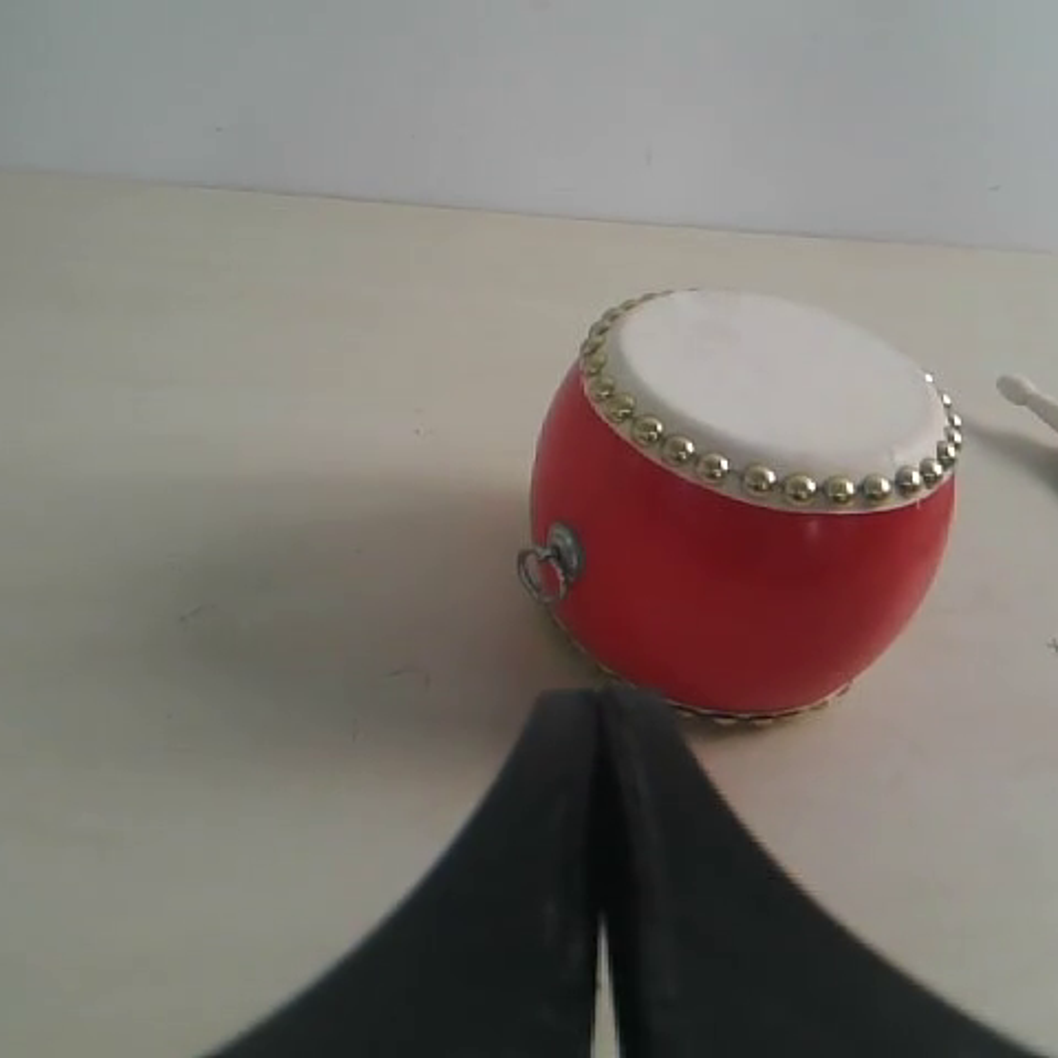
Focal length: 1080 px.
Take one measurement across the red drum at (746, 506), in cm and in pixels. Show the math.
True span ≈ 12.9 cm
Edges: (549, 408), (921, 594)
Span in pixels = √((921 − 549)² + (594 − 408)²) = 416 px
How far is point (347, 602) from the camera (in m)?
0.37
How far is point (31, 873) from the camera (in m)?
0.28
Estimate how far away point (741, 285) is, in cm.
65.0
